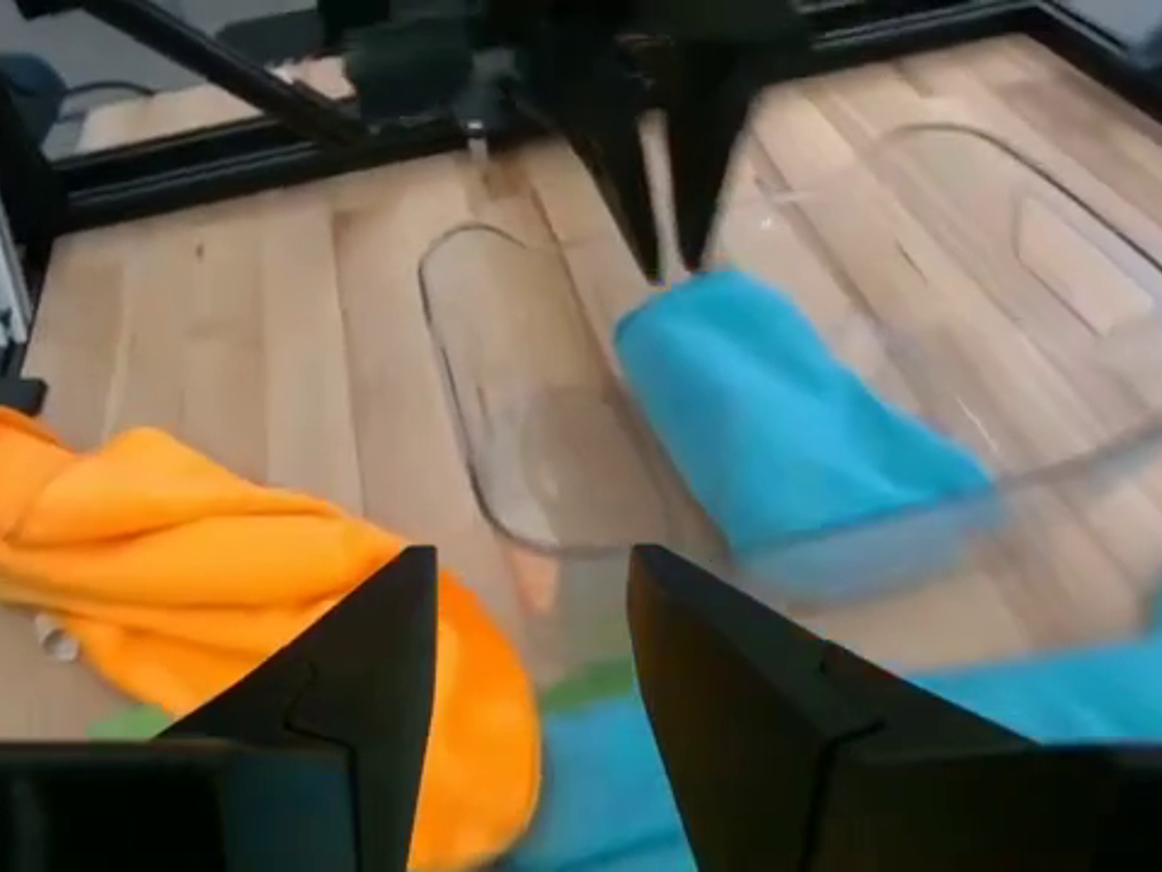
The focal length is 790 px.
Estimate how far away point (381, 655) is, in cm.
7.2
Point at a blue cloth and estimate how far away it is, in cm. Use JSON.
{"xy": [1158, 689], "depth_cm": 26.8}
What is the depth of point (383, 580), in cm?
9.3
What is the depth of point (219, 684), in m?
0.32
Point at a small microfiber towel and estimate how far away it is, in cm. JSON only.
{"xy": [802, 459], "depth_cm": 30.4}
